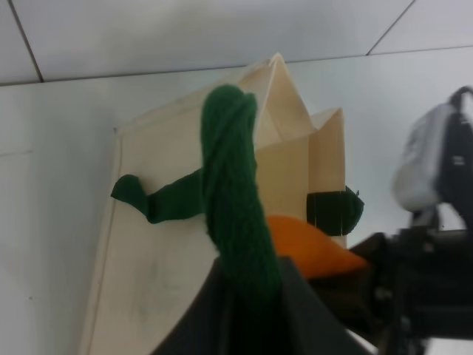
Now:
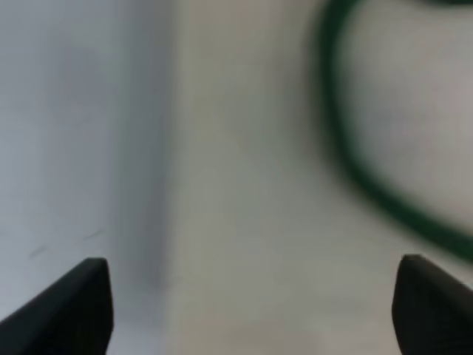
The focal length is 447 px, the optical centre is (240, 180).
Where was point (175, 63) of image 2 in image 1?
[56, 270]
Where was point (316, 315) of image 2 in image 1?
out of view
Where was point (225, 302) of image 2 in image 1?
out of view
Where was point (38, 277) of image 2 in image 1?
out of view
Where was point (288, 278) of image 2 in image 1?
out of view
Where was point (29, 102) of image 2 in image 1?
out of view
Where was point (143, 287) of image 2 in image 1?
out of view
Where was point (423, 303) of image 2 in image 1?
on the gripper
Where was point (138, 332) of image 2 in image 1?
out of view
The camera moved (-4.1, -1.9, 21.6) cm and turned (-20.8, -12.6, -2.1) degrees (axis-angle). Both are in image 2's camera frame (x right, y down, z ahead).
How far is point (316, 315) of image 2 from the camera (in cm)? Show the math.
Match in image 1: out of view, so can't triangulate
Depth ≈ 26.5 cm
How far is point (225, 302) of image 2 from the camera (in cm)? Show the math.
Match in image 1: out of view, so can't triangulate
Depth ≈ 26.3 cm
